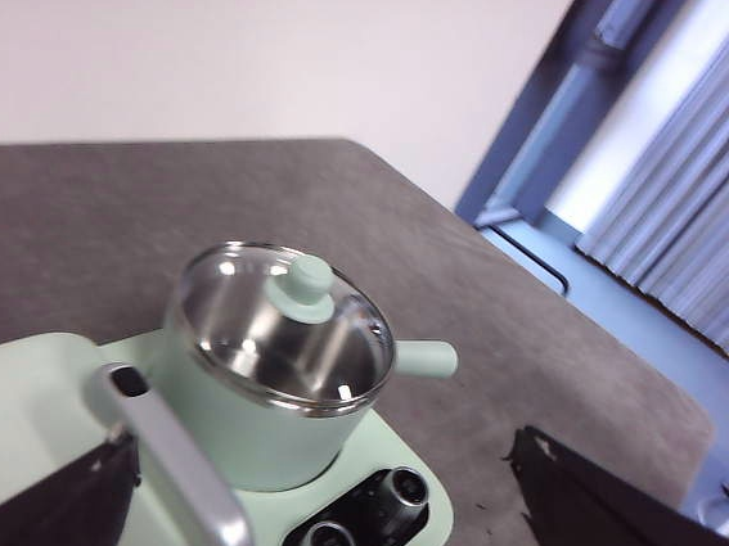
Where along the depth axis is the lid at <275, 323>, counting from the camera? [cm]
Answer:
That's 36.8cm.
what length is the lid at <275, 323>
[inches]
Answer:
Looks like 5.9in.
